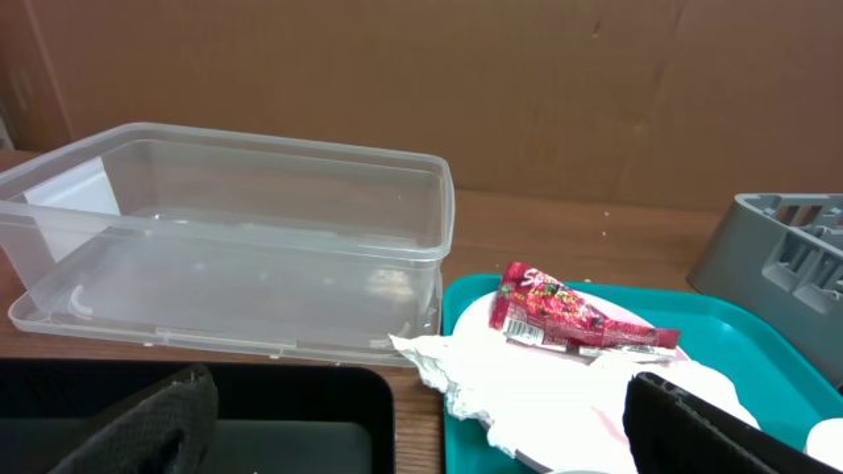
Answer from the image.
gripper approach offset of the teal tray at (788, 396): 17 cm
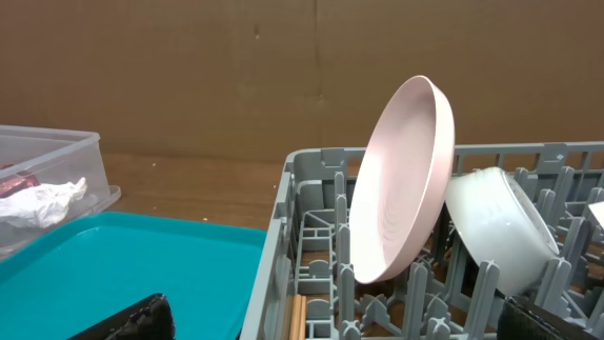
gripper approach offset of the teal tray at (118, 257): 26 cm
